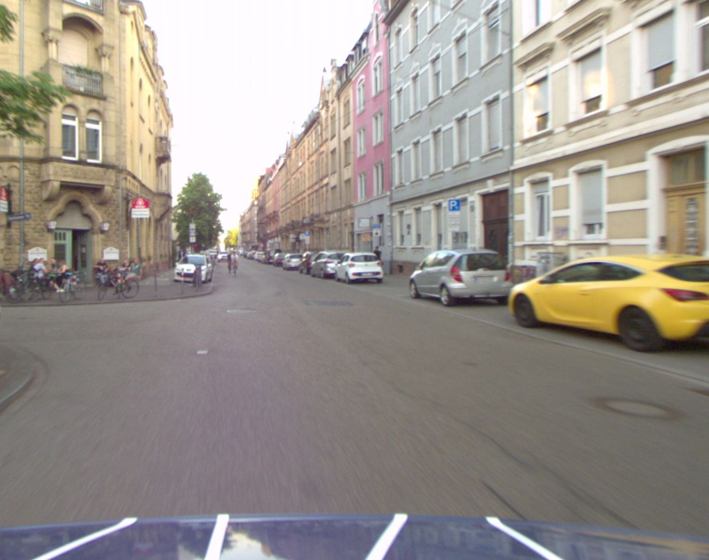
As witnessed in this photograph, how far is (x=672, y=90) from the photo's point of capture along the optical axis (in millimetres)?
14237

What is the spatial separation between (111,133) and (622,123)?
58.6 ft

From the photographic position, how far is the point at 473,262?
15.1 metres

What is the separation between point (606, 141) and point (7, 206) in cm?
2001

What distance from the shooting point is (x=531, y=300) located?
37.7 feet

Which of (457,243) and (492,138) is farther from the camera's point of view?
(457,243)

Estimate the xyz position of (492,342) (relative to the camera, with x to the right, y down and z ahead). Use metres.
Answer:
(2.35, 1.11, 10.68)

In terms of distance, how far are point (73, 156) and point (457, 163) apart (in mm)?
16912

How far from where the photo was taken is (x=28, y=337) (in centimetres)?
954

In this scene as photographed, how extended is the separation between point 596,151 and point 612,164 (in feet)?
2.14

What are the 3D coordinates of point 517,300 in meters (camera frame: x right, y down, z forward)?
(3.13, 0.38, 12.11)

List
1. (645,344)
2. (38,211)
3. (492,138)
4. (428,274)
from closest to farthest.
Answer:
(645,344)
(428,274)
(38,211)
(492,138)

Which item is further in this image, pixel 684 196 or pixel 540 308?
pixel 684 196

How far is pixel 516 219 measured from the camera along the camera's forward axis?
20.8 m

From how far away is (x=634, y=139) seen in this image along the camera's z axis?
15.4m

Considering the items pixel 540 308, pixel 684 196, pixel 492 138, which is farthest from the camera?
pixel 492 138

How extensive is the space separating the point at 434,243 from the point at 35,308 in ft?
62.9

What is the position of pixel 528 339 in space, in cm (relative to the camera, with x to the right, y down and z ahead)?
(307, 109, 1120)

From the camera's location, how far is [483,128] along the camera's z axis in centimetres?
2282

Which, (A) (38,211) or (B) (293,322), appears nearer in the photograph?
(B) (293,322)

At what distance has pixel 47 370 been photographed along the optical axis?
6.99 m

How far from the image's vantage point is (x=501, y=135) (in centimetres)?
2191

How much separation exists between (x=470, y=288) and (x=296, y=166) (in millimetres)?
61487
